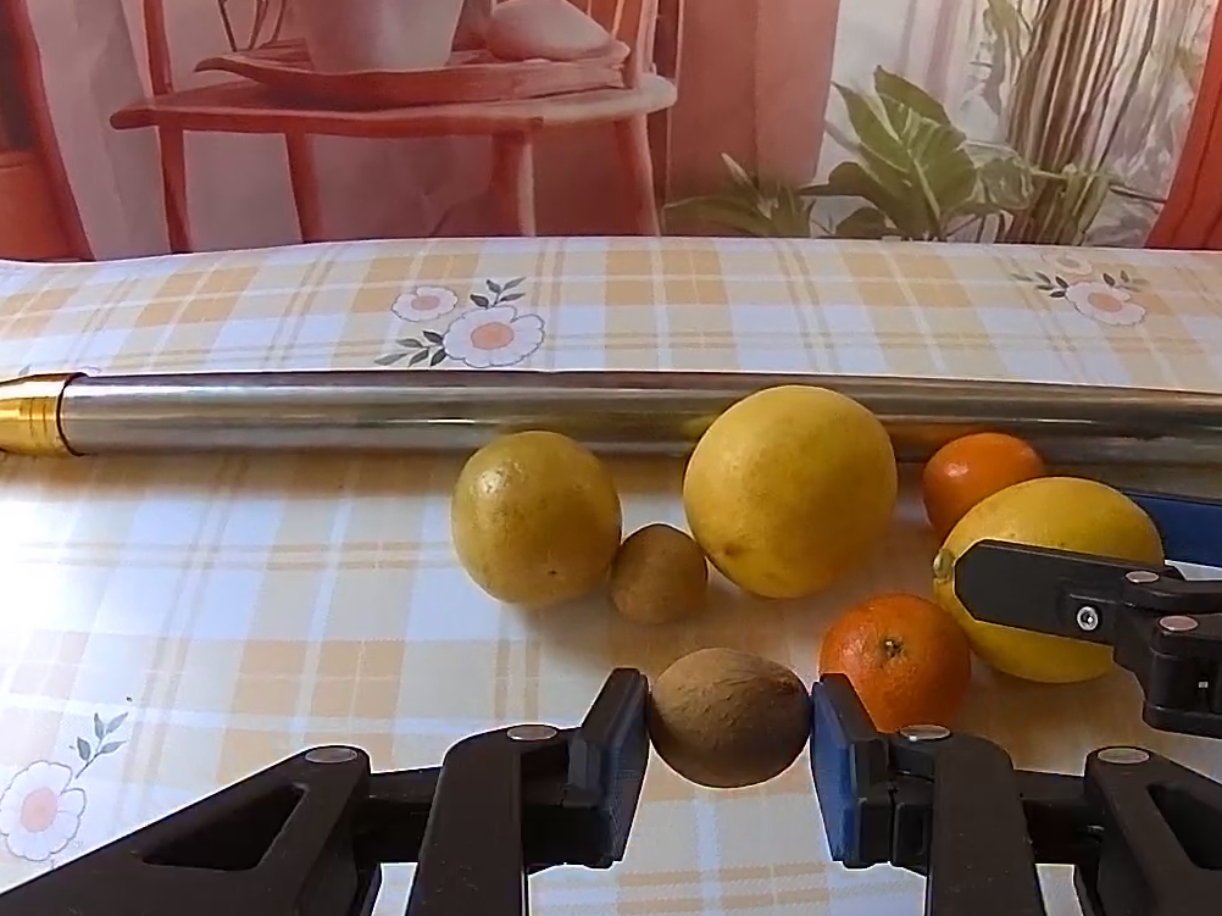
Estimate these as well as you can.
(1) How far from the big lemon @ column 790, row 479 is the small brown round fruit @ column 729, row 716? Answer in a sentence.
Solution: The vector from the small brown round fruit @ column 729, row 716 to the big lemon @ column 790, row 479 has a length of 10.3 cm.
(2) How wide must the gripper open to fit around the big lemon @ column 790, row 479? Answer in a sentence.
Solution: A gripper closing on the big lemon @ column 790, row 479 needs an opening of about 5.9 cm.
(3) Compute the depth of the small brown round fruit @ column 729, row 716 in camera coordinates. Answer in a sentence.
Solution: The picture puts the small brown round fruit @ column 729, row 716 at a depth of 13.3 cm.
